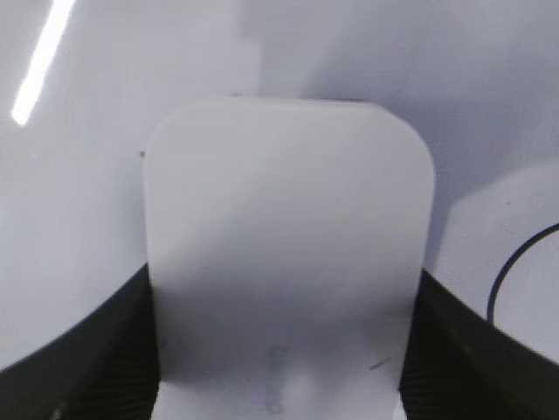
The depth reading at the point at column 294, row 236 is 91mm.
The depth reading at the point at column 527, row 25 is 125mm.
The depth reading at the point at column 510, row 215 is 140mm.
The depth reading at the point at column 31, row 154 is 150mm.
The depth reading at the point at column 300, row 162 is 86mm.
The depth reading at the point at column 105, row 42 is 137mm.
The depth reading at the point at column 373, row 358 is 98mm.
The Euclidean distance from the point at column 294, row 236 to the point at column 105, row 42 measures 94mm.
